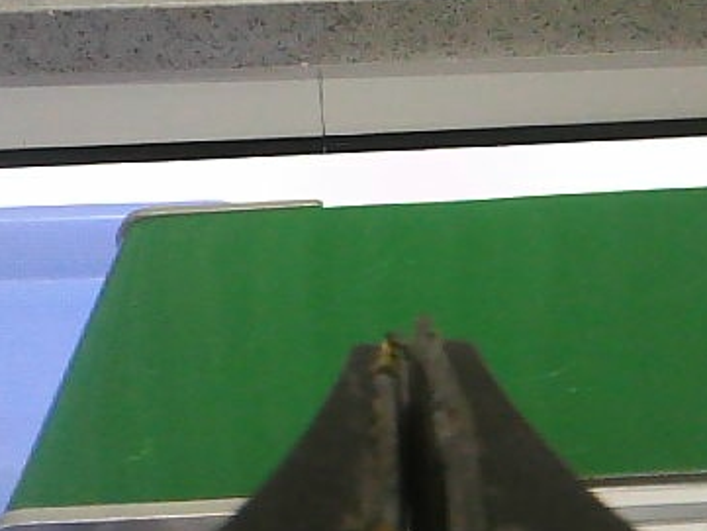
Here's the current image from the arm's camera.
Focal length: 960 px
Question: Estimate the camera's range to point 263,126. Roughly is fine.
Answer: The camera is 57 cm from point 263,126.

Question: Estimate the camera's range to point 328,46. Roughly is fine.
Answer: The camera is 53 cm from point 328,46.

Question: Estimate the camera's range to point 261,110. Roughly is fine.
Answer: The camera is 56 cm from point 261,110.

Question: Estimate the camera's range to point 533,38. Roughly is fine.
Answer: The camera is 53 cm from point 533,38.

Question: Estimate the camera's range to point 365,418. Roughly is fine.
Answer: The camera is 10 cm from point 365,418.

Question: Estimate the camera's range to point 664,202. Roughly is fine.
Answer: The camera is 36 cm from point 664,202.

